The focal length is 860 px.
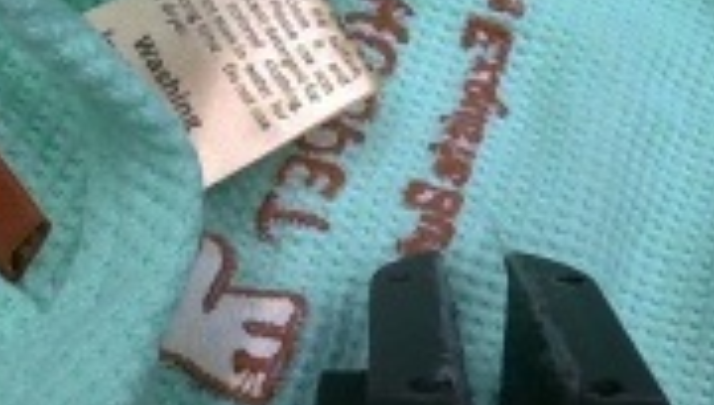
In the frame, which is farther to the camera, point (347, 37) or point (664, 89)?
point (664, 89)

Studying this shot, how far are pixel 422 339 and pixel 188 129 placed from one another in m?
0.036

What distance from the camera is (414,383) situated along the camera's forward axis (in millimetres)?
74

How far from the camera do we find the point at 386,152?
106 mm

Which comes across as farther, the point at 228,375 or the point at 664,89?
the point at 664,89

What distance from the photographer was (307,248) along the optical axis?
0.318ft

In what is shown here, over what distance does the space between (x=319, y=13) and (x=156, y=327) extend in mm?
42

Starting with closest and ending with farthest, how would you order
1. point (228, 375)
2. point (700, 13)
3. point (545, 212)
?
point (228, 375), point (545, 212), point (700, 13)

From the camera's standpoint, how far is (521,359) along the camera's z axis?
0.284 feet

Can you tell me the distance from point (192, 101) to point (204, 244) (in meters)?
0.016

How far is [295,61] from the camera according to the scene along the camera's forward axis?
0.333 ft

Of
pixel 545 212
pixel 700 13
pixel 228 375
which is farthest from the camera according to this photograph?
pixel 700 13

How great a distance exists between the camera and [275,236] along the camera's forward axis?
97 mm

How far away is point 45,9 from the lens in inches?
3.01

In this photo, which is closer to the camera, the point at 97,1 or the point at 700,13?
the point at 97,1

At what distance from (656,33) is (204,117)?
0.072 m

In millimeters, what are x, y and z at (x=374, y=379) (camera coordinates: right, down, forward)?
(2, 16, 75)

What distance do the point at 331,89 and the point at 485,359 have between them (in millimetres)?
36

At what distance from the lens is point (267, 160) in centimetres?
10.1

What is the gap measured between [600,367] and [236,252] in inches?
1.62

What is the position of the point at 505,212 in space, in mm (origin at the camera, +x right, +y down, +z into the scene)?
(18, 1, 105)

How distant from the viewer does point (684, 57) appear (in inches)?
5.12

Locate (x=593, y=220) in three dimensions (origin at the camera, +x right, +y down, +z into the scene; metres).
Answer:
(0.030, 0.002, 0.109)
